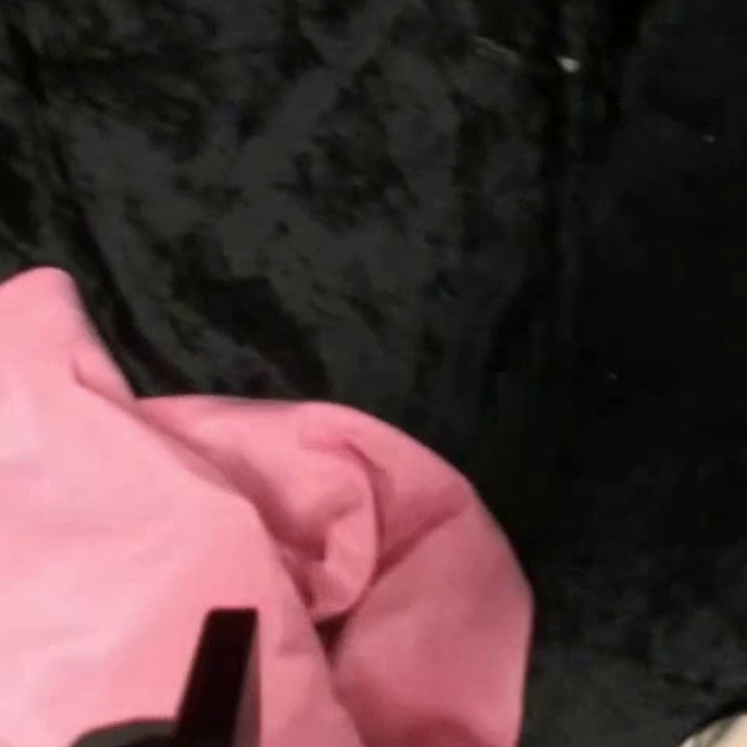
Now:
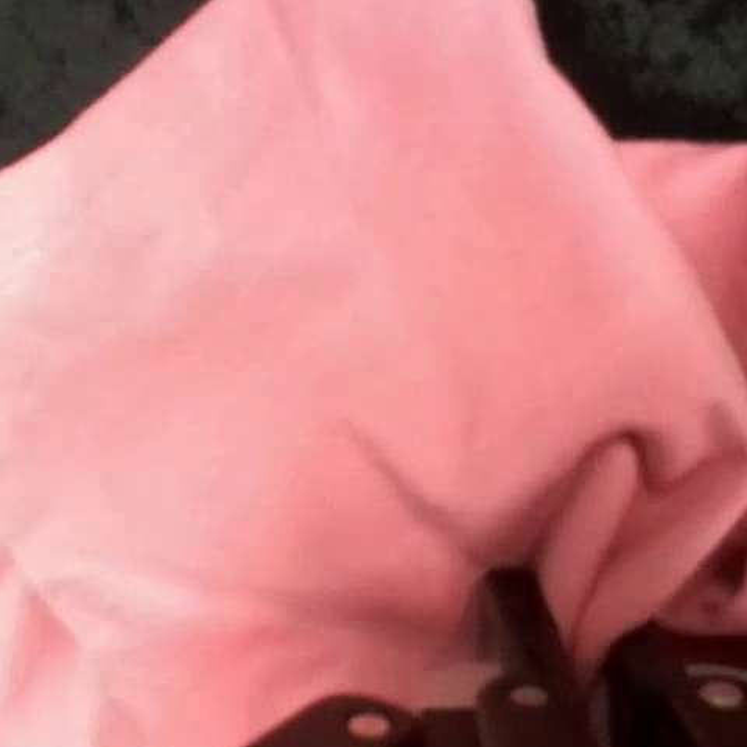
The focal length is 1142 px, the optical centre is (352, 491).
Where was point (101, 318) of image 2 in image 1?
out of view
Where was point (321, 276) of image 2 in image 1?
[25, 474]
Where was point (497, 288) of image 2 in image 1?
[103, 474]
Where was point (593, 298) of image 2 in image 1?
[142, 477]
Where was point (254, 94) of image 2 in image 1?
out of view
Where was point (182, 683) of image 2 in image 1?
out of view
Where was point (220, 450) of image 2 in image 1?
out of view
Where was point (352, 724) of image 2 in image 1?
on the gripper
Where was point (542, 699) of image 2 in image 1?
on the gripper
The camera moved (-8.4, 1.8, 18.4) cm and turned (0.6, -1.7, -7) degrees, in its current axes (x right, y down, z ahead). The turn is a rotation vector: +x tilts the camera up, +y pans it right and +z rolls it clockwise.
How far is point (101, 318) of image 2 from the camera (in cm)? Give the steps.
In image 1: out of view, so can't triangulate
Depth by eye ≈ 18.2 cm
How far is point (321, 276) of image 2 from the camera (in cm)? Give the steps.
In image 1: (25, 474)
Lens distortion: small
Without the rotation = (25, 474) rotated by (-0.6, 1.7, 7) degrees = (65, 449)
Parallax in x = 65 - 321 = -256 px
Pixels from centre = 65 - 352 = -287 px
Depth = (focal length * move right - pixels from centre * move ahead) / parallax = (1142 * (-8.4) - (-287) * 18.4) / (-256) = (-9592.8 - (-5280.8)) / (-256) = -4312 / (-256) = 16.8 cm
